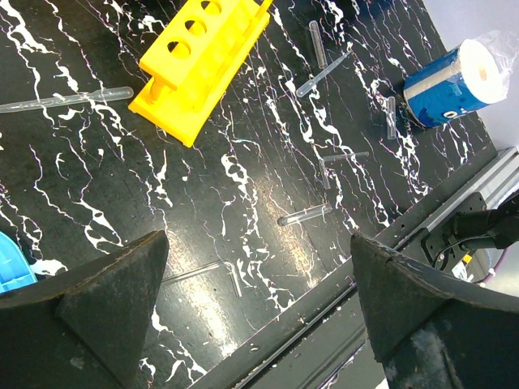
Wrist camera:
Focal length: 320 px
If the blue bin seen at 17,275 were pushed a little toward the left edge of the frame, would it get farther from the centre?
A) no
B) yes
B
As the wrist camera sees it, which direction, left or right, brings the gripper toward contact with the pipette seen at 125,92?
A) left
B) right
A
